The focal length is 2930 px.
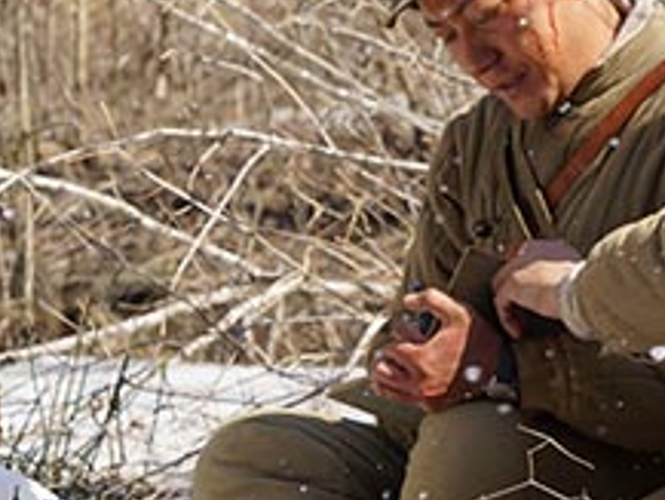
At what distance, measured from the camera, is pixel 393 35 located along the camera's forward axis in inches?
295

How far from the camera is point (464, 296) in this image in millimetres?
4288

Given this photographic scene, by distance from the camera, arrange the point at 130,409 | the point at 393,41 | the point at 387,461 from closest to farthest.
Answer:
the point at 387,461, the point at 130,409, the point at 393,41

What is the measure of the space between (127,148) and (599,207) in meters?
3.51

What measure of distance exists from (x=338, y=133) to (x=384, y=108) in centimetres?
58

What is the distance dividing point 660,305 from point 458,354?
59cm

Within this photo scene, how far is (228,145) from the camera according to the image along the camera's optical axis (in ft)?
25.3

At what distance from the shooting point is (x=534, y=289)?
13.2 ft

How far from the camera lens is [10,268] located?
8.19 m

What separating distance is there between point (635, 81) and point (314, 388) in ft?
6.78

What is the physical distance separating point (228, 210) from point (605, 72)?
10.4 ft

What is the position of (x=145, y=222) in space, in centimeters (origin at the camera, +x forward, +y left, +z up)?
(668, 42, 6)

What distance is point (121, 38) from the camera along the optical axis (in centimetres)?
965

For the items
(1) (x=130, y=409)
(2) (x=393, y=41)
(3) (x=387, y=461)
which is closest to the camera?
(3) (x=387, y=461)

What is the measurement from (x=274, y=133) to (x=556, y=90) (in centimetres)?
303

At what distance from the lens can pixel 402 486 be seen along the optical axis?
177 inches

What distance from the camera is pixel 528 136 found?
4466mm

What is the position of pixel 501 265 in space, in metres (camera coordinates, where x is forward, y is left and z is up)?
(4.24, -0.24, -0.02)

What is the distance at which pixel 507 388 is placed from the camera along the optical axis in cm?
426

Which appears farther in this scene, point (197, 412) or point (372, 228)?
point (372, 228)

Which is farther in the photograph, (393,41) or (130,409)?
(393,41)

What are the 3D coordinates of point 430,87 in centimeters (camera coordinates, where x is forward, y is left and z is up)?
(740, -25, 41)
